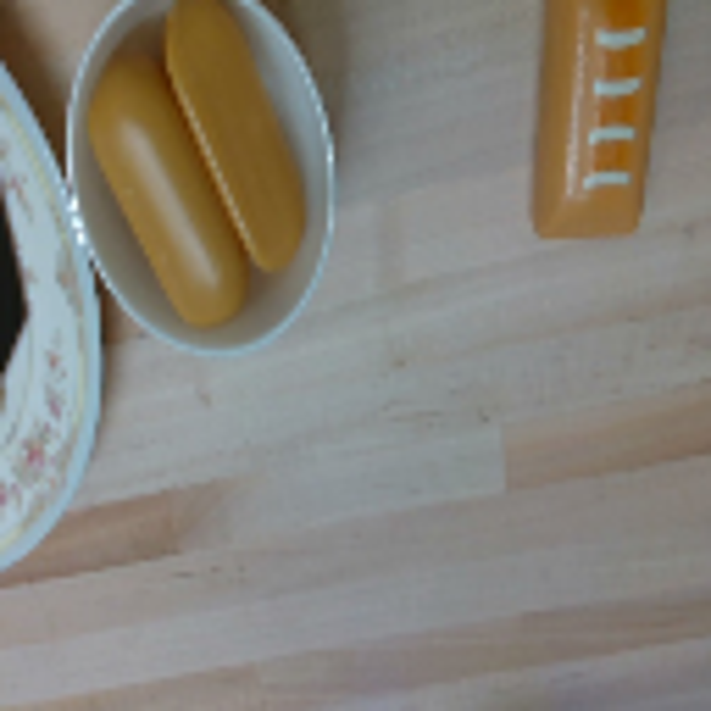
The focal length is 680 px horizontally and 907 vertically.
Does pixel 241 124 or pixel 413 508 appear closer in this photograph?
pixel 241 124

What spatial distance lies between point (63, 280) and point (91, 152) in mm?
59

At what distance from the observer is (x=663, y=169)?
0.308m

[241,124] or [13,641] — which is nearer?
[241,124]

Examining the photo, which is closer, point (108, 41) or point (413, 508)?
point (108, 41)

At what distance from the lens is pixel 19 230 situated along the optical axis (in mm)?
310

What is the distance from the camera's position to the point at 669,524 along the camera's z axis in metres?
0.378

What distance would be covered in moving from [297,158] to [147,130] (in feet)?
0.204

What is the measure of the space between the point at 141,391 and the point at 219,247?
0.101m

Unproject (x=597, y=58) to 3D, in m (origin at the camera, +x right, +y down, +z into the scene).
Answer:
(0.094, -0.086, 0.270)

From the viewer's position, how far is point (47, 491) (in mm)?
350

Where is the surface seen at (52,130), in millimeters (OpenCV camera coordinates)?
(-131, -72, 299)

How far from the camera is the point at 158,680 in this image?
42.1 centimetres

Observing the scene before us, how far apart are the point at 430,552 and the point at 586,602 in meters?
0.094

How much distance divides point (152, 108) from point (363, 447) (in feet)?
0.549

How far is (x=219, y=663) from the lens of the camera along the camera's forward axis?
416 mm

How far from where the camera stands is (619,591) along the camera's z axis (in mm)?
395

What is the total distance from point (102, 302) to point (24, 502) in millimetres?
94

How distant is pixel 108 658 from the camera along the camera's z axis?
0.414 meters

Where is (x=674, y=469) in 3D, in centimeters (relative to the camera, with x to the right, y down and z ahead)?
(16.8, 4.6, 36.5)

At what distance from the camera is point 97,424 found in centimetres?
35.2
